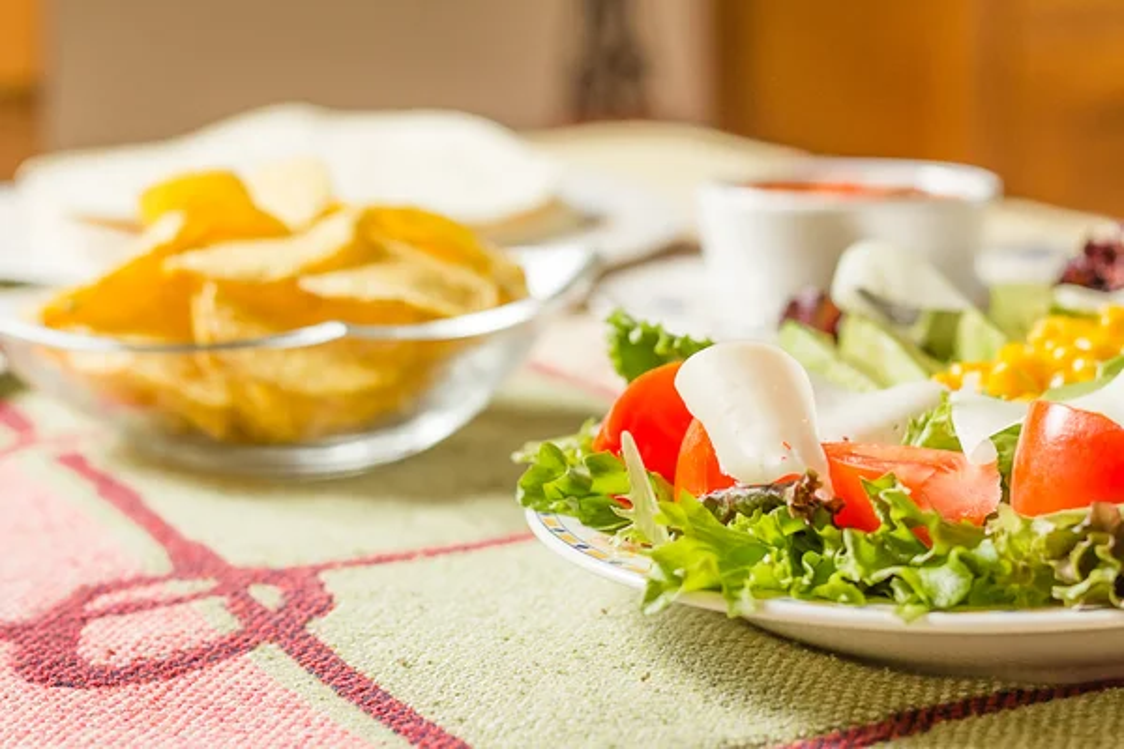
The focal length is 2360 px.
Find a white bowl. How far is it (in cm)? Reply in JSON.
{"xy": [834, 221], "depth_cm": 79.4}
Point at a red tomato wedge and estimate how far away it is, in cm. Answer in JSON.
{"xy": [915, 474], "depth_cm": 54.0}
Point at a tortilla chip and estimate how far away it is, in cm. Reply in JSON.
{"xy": [409, 285], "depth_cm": 69.2}
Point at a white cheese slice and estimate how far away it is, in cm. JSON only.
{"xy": [754, 411], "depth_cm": 54.5}
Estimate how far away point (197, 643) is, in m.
0.576
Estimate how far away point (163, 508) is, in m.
0.680
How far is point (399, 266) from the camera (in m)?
0.699
